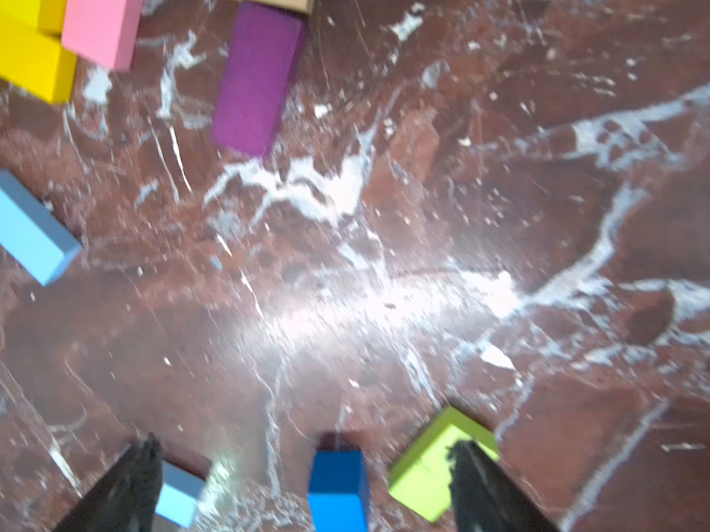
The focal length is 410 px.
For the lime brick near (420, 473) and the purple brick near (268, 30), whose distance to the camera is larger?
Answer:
The lime brick
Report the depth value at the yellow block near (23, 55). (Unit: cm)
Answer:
20.4 cm
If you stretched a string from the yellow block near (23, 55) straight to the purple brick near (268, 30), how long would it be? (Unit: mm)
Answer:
129 mm
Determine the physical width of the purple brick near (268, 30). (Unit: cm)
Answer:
3.0 cm
